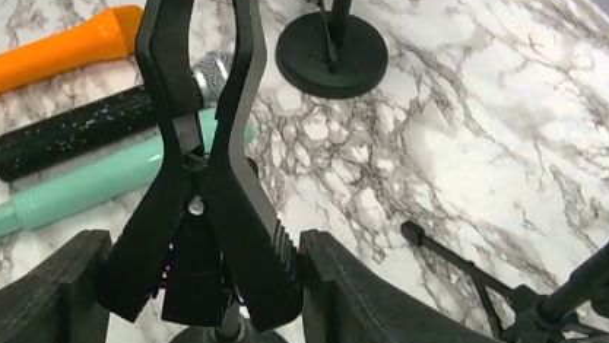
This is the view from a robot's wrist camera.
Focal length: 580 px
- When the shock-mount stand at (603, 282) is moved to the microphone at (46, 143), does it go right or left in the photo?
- left
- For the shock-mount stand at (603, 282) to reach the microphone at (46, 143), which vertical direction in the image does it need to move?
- up
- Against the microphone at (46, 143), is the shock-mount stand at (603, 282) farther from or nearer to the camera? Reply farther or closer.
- closer
